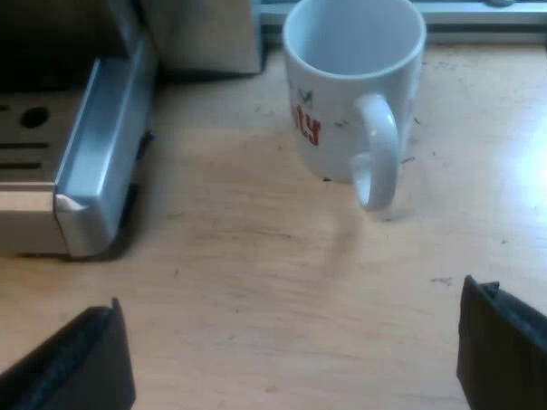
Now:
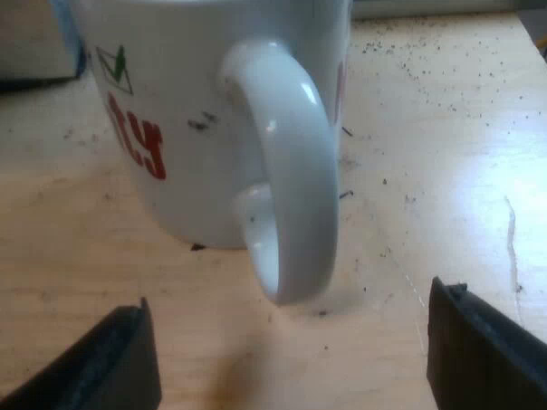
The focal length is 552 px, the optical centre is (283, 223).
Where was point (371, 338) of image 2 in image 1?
[411, 234]
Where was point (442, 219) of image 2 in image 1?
[461, 178]
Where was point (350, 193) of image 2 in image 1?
[412, 158]
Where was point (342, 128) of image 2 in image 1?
[414, 120]
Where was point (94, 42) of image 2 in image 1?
[298, 84]
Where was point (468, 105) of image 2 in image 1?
[495, 110]
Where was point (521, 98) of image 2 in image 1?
[530, 108]
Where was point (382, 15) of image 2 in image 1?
[453, 41]
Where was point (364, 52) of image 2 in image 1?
[436, 67]
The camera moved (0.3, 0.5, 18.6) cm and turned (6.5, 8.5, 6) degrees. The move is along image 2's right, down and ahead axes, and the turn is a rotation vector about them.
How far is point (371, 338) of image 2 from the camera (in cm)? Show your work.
Match in image 1: (411, 234)
Lens distortion: small
With the camera's turn undone = (411, 234) rotated by (-6.5, -8.5, -6) degrees = (331, 287)
Parallax in y = 287 - 338 = -51 px
Pixels from centre = 287 - 223 = 64 px
Depth = (focal length * move down - pixels from centre * move ahead) / parallax = (552 * 0.5 - 64 * 18.6) / (-51) = (276 - 1190.4) / (-51) = -914.4 / (-51) = 17.9 cm
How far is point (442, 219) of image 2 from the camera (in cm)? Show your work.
Match in image 1: (461, 178)
Lens distortion: small
With the camera's turn undone = (461, 178) rotated by (-6.5, -8.5, -6) degrees = (371, 228)
Parallax in x = 371 - 442 = -71 px
Pixels from centre = 371 - 283 = 88 px
Depth = (focal length * move right - pixels from centre * move ahead) / parallax = (552 * 0.3 - 88 * 18.6) / (-71) = (165.6 - 1636.8) / (-71) = -1471.2 / (-71) = 20.7 cm
